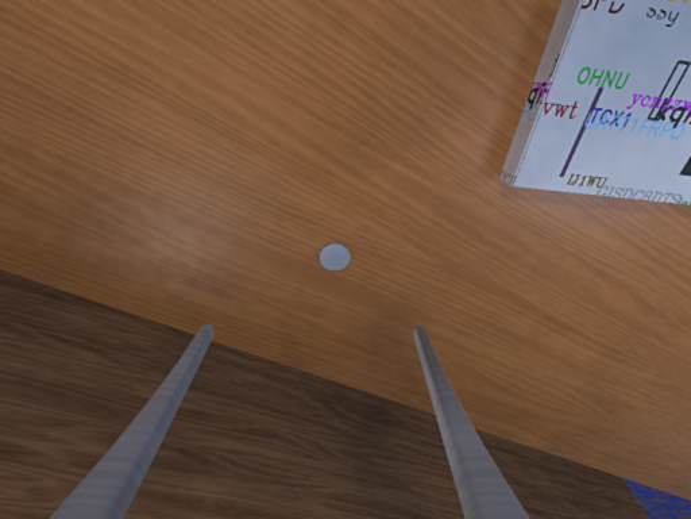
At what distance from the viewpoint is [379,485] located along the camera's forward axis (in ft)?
1.376

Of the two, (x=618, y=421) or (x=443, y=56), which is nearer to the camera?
(x=443, y=56)

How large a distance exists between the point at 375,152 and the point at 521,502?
2.096 feet

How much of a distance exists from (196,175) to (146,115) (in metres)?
0.037

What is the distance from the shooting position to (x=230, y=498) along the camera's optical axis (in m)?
0.327

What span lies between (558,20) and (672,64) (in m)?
0.060

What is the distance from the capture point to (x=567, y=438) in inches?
13.29

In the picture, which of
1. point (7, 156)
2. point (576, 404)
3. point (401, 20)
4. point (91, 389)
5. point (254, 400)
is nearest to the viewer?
point (401, 20)

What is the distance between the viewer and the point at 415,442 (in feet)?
1.667

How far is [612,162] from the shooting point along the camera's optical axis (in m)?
0.175

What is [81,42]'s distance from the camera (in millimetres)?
150

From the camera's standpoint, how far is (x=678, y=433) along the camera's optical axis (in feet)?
1.121

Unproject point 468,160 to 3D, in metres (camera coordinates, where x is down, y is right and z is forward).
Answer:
(-0.059, 0.073, 0.186)

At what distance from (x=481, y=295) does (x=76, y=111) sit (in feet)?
0.904

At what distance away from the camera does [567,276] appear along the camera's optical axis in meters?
0.231

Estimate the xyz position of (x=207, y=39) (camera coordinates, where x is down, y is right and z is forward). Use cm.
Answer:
(-10.7, -6.7, 15.2)

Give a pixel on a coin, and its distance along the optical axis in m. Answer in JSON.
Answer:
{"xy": [335, 256], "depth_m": 0.212}

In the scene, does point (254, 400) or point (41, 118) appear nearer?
point (41, 118)
